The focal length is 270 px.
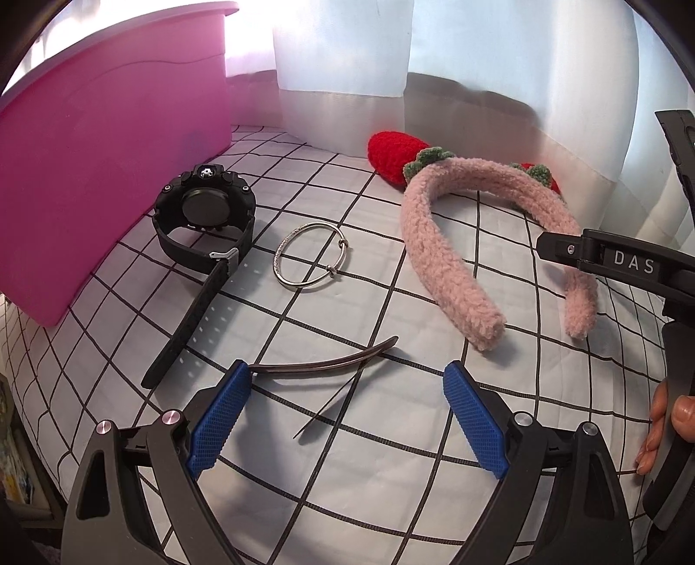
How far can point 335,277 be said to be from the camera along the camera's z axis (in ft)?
0.502

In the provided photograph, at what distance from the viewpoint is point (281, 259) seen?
161 mm

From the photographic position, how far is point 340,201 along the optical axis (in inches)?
7.66

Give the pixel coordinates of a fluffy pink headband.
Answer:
[433,250]

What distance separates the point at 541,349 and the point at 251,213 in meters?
0.193

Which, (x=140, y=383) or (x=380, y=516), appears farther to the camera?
(x=140, y=383)

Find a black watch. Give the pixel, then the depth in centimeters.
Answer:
[204,213], 15.1 centimeters

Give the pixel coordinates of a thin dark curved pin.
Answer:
(325, 367)

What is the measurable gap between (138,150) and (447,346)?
0.908 ft

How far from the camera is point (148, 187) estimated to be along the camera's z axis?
18.4 cm

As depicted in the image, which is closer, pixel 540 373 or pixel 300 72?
pixel 540 373

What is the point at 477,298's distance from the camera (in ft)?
0.391

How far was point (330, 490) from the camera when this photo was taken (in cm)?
8.9

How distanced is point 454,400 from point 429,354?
0.031 m

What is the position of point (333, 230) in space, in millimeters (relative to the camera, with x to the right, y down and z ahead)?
(-8, -40, 175)

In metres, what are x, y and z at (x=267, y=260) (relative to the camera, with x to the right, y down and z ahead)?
(-0.048, -0.019, 0.160)

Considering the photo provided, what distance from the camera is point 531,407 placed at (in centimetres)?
10.4

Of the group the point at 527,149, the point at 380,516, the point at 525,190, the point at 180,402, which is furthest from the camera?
the point at 527,149

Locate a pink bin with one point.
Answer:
(87,174)

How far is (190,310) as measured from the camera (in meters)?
0.116

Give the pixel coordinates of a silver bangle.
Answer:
(311, 256)
